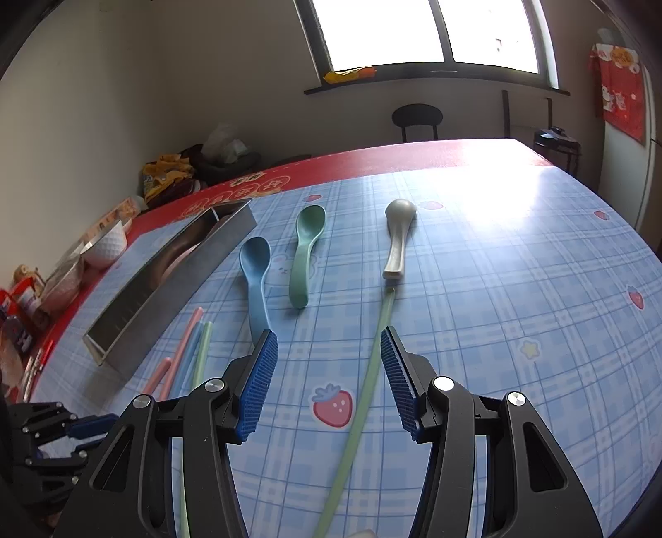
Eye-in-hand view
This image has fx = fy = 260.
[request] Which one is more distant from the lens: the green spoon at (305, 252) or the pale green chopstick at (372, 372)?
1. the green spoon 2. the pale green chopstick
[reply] 1
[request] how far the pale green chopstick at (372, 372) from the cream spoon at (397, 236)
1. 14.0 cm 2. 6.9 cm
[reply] 1
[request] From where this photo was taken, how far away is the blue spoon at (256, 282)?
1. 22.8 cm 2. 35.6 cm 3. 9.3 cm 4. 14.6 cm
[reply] 1
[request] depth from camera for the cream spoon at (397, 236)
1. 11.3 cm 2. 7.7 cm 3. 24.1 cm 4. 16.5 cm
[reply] 3
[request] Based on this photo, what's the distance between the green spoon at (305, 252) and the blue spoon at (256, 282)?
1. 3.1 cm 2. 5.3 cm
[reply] 2
